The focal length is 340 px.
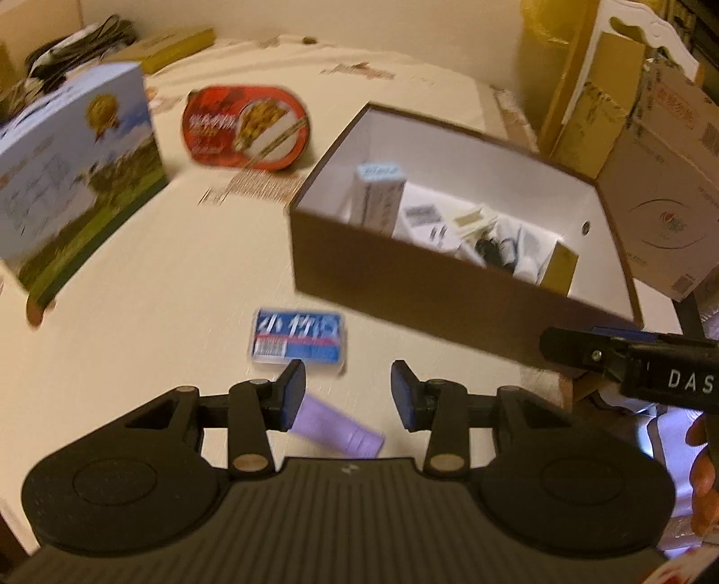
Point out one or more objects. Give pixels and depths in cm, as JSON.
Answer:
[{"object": "red instant rice bowl", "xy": [245, 128], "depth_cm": 43.6}, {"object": "yellow flat box", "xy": [175, 47], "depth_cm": 79.2}, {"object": "small blue-topped carton", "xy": [375, 198], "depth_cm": 28.6}, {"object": "white plug adapter", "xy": [420, 223], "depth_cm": 38.2}]

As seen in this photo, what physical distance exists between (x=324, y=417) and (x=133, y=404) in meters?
0.187

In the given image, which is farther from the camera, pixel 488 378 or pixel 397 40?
pixel 397 40

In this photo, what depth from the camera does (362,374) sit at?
1.008ft

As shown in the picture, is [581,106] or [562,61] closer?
[581,106]

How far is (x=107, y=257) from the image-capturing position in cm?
35.4

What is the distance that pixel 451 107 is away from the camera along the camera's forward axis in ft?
2.268

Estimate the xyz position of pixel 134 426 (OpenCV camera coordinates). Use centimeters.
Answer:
(-5.6, 3.6, 6.8)

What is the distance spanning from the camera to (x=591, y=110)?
17.69 inches

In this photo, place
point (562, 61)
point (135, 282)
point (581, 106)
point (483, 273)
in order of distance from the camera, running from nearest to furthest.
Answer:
point (483, 273) < point (135, 282) < point (581, 106) < point (562, 61)

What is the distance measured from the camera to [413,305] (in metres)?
0.305

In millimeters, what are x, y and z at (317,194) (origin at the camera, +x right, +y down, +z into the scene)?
(-32, -90, 319)

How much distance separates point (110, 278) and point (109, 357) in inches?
4.33

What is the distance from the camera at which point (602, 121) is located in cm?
40.5

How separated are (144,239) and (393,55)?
0.936m

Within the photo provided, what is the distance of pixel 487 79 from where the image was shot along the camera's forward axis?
2.826ft

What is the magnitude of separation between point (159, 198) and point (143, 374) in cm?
27.2

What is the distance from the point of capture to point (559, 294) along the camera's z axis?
229 mm
